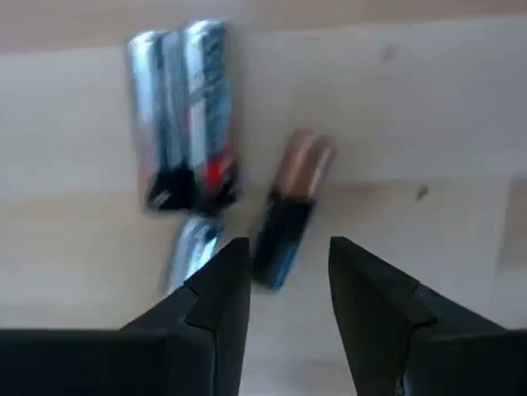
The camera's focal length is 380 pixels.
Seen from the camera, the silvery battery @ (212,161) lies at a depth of 109mm.
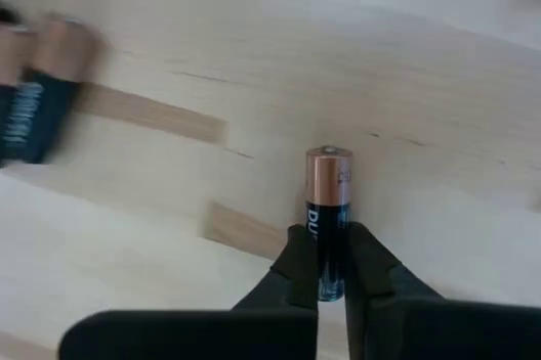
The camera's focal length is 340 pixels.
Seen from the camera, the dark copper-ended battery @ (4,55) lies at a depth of 95mm.
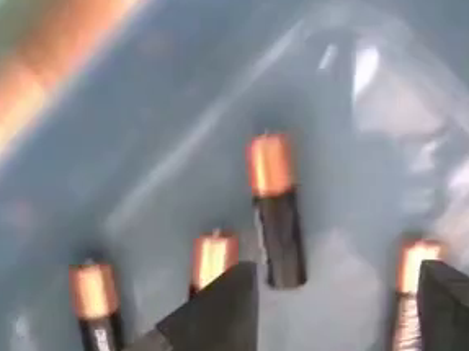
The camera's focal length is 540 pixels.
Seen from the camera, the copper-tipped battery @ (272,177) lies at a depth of 164mm.
